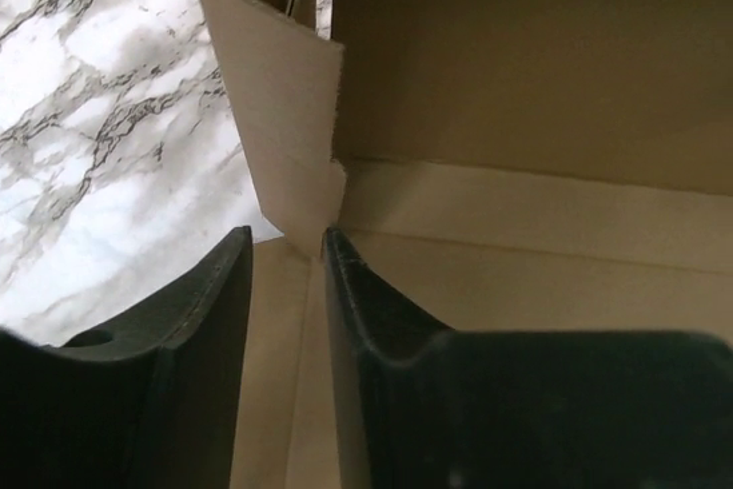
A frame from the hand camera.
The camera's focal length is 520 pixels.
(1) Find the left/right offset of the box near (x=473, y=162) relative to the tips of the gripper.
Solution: Maybe 6.8 cm to the right.
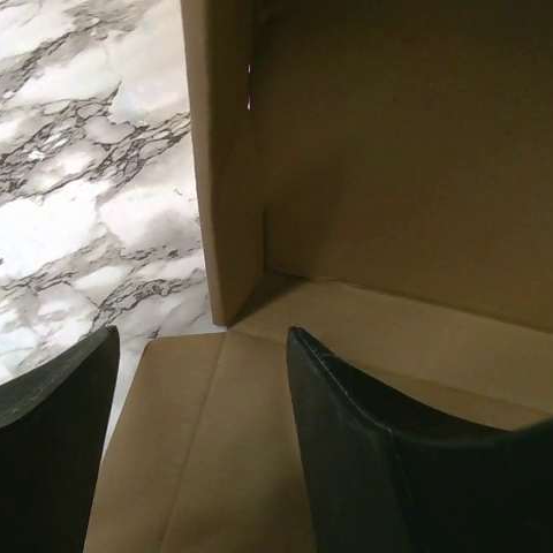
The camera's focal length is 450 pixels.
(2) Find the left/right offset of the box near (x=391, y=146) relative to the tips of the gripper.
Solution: Maybe 5.0 cm to the right.
